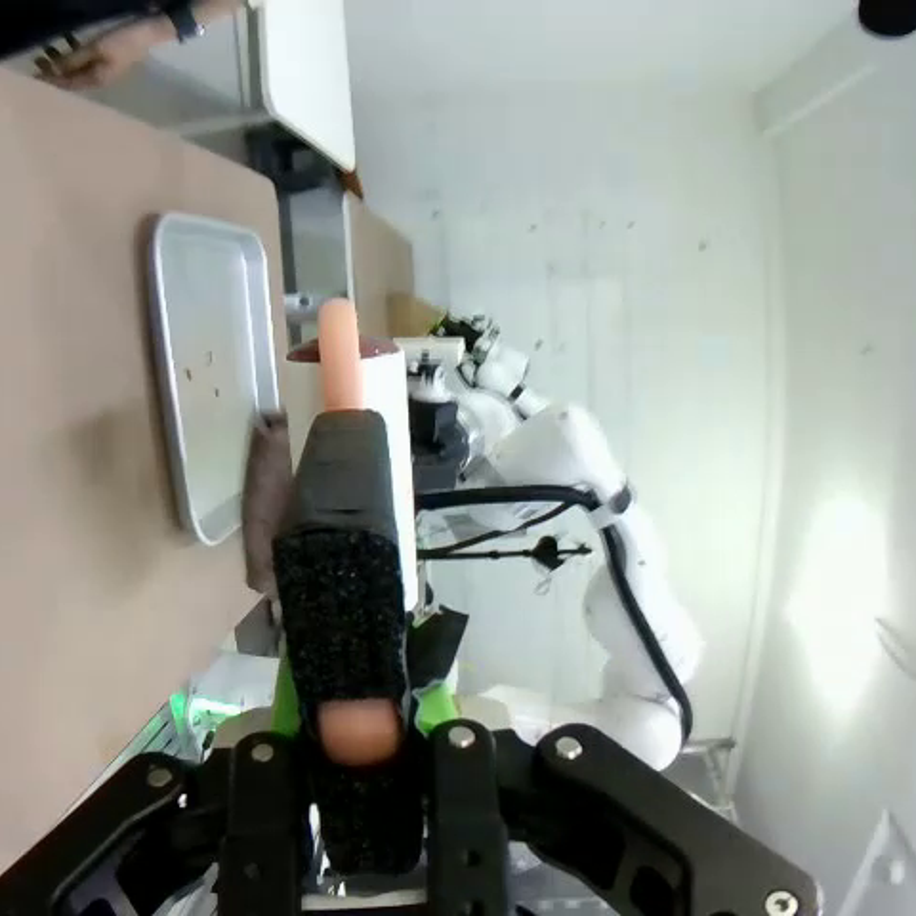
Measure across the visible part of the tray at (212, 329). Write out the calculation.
Actual span ~ 37.3 cm
Opposite edges: (202, 219), (229, 534)
Span in pixels = sqrt((229 - 202)**2 + (534 - 219)**2) = 316 px
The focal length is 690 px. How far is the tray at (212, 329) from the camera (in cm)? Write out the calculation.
Depth = focal length * actual span / span in pixels = 690 * 37.3 / 316 = 81.4 cm
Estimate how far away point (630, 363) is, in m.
3.817
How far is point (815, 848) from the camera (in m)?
2.457
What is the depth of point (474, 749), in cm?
10.8
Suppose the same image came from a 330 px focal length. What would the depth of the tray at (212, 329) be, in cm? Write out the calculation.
Depth = focal length * actual span / span in pixels = 330 * 37.3 / 316 = 39.0 cm
